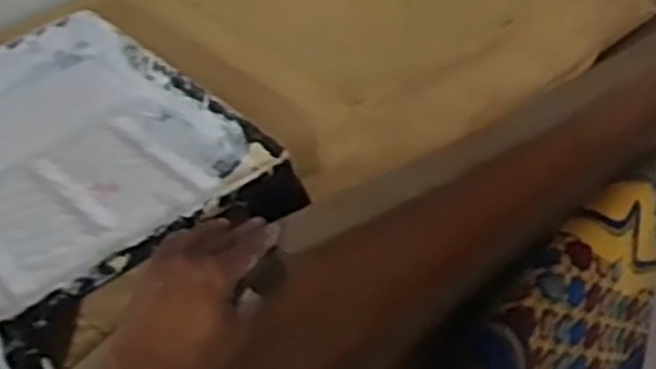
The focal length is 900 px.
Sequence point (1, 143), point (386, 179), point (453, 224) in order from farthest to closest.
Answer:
point (1, 143), point (453, 224), point (386, 179)

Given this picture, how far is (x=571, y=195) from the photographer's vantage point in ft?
3.26

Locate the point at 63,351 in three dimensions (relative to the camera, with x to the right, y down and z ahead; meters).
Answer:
(-0.198, 0.125, 0.687)

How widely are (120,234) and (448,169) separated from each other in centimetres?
27.3

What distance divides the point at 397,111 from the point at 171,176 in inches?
9.00

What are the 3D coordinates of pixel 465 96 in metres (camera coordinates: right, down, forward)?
(0.140, -0.090, 0.914)

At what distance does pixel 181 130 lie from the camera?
84.2 cm

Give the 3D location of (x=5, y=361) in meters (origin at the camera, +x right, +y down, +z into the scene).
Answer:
(-0.219, 0.120, 0.624)

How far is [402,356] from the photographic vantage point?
0.89 meters

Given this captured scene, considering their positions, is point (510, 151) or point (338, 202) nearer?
point (338, 202)

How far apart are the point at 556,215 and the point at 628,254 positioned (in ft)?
0.37

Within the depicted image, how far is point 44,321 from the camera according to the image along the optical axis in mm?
639

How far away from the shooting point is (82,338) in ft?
2.32

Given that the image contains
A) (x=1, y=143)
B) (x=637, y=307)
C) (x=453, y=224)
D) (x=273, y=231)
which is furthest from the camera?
(x=637, y=307)

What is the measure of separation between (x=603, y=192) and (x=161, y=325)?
622 mm

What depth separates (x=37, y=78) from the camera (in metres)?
0.92

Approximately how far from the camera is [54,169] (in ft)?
2.64

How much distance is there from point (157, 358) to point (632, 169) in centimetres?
69.5

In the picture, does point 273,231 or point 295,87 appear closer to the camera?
point 273,231

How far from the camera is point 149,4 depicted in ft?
3.76

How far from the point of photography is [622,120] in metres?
0.97

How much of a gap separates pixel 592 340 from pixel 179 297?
1.969 feet

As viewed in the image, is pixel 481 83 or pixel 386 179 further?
pixel 481 83
